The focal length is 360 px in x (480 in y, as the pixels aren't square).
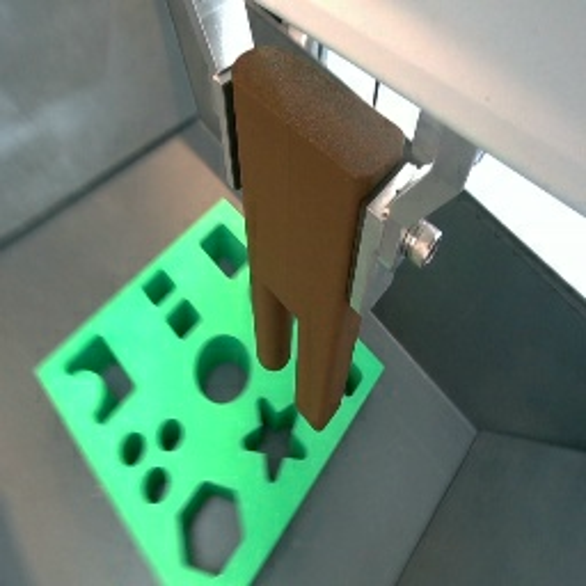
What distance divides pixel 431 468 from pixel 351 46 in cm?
35.8

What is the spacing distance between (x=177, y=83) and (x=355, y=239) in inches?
19.56

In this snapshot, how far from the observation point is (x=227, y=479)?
295 millimetres

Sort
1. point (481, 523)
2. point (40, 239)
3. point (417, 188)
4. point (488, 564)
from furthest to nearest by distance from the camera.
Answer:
point (40, 239) → point (481, 523) → point (488, 564) → point (417, 188)

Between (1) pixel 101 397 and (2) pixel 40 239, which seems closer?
(1) pixel 101 397

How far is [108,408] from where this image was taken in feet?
1.09

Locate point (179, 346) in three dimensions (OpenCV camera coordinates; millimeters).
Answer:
(-101, 38, 340)

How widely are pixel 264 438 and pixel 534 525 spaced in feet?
0.78

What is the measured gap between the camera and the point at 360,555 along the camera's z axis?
12.81 inches

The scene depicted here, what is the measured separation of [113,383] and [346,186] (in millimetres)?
334

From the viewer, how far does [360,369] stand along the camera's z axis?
0.34 meters

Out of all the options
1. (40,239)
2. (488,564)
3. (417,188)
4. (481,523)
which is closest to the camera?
(417,188)

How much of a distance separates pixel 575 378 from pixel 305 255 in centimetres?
29.2

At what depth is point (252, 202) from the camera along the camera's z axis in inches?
5.97

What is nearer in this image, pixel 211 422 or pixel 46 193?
pixel 211 422

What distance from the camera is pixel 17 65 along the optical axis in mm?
423

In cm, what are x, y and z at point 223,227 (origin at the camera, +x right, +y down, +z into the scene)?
(-7.2, -5.6, 40.7)

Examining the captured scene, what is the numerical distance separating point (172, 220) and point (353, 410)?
291mm

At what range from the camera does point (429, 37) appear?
2.71 inches

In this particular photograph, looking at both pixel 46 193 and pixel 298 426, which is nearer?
pixel 298 426

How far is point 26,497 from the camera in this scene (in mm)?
322

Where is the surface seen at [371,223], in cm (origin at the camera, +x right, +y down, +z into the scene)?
(2.6, -1.6, 10.7)

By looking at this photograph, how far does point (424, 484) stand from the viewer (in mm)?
355
